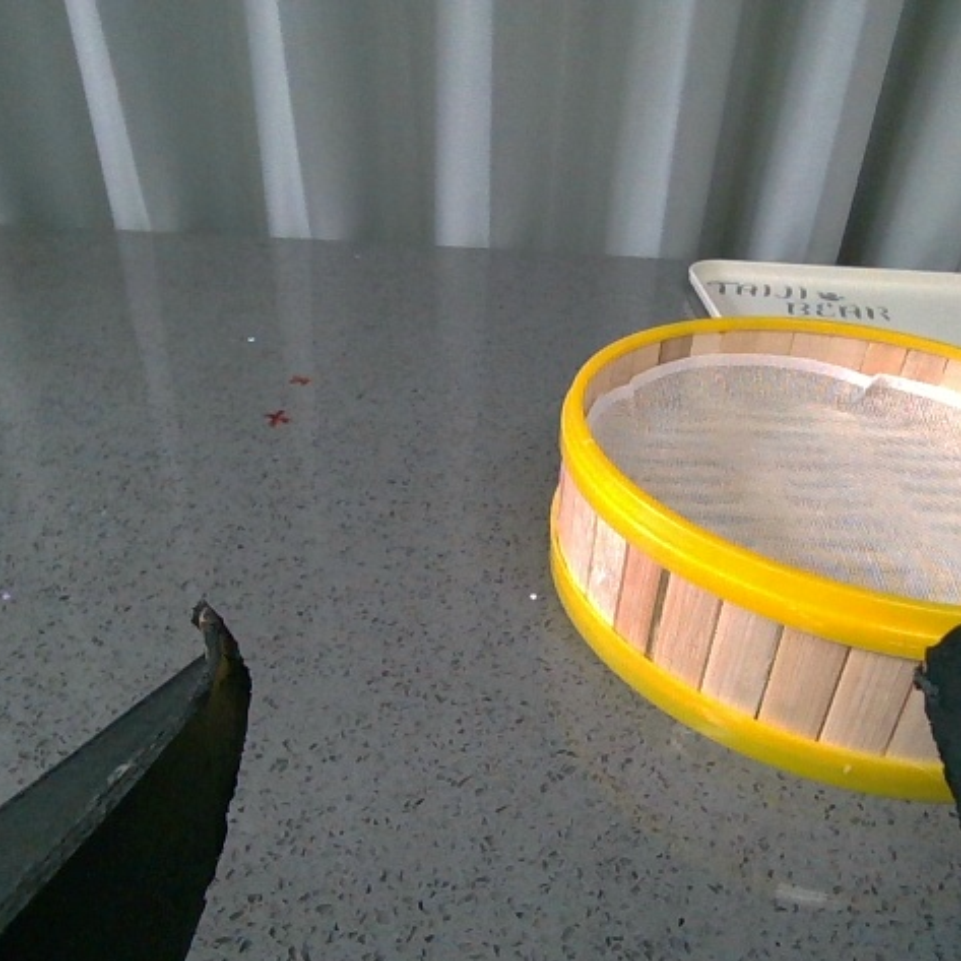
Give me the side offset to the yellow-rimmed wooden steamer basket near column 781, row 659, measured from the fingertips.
67 mm right
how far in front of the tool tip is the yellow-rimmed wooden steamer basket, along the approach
93 mm
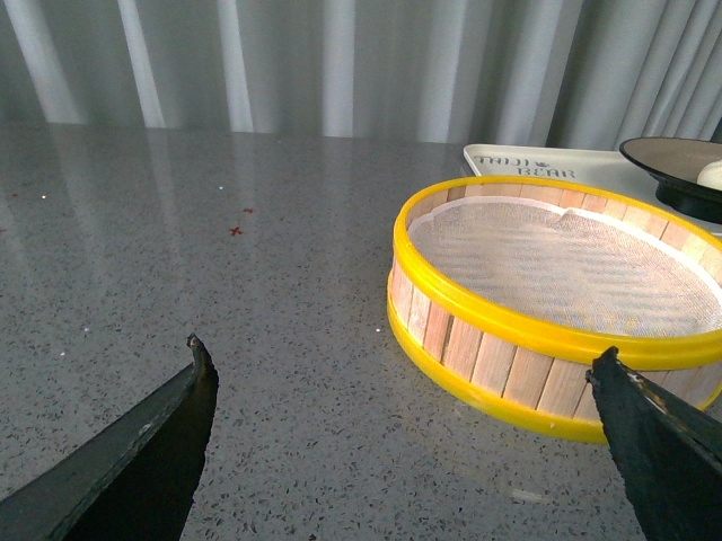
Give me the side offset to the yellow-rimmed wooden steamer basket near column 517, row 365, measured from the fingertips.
69 mm right
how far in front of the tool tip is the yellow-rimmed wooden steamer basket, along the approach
94 mm
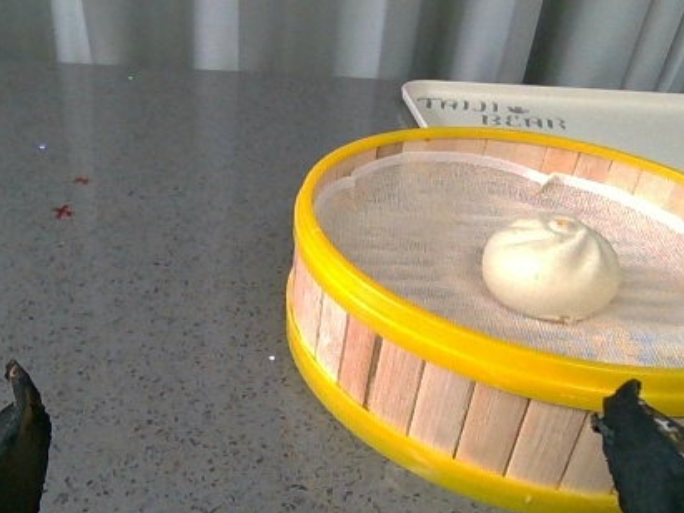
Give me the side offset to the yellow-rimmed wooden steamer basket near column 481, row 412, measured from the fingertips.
65 mm right
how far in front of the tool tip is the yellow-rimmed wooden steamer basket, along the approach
90 mm
